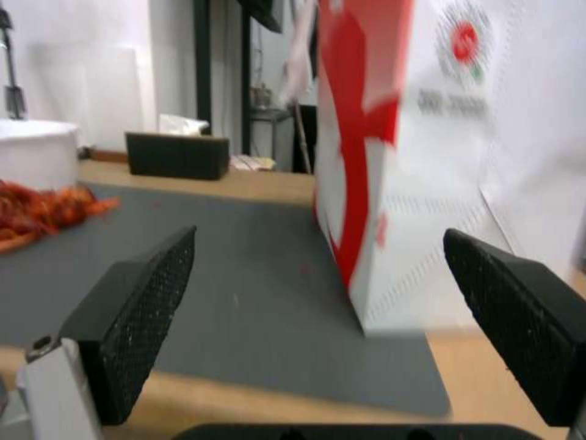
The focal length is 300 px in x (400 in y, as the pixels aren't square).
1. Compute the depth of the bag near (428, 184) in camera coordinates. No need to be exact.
roughly 0.25 m
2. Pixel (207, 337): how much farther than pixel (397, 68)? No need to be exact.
roughly 0.04 m
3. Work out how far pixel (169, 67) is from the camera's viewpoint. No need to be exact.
roughly 0.90 m
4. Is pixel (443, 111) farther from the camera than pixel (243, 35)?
no
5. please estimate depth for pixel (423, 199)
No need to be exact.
roughly 0.25 m
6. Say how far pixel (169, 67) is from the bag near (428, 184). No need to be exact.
roughly 0.88 m
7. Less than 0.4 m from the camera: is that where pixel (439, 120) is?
yes
